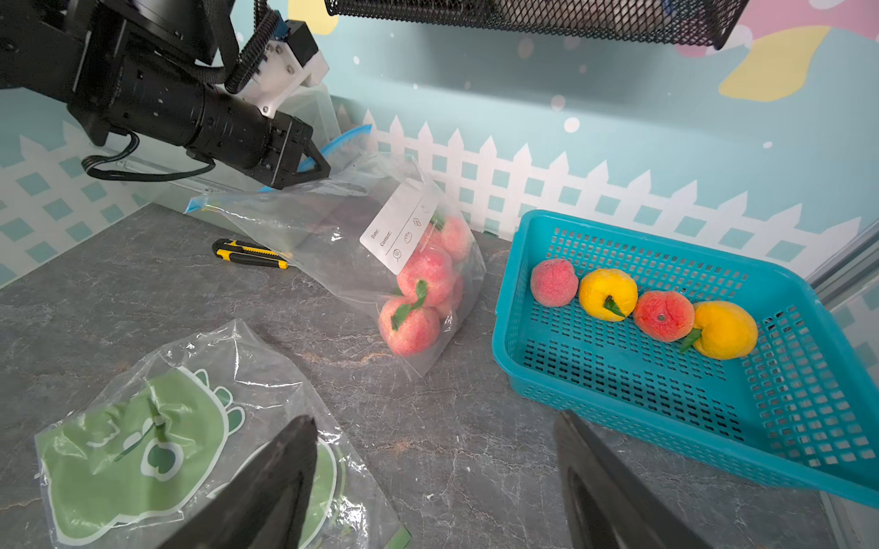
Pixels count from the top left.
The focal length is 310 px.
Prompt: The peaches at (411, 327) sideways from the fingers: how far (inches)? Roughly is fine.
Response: 1 in to the left

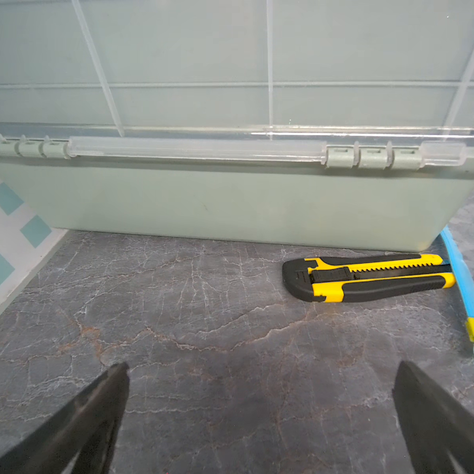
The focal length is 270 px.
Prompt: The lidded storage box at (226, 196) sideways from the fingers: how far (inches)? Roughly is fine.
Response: 1 in to the left

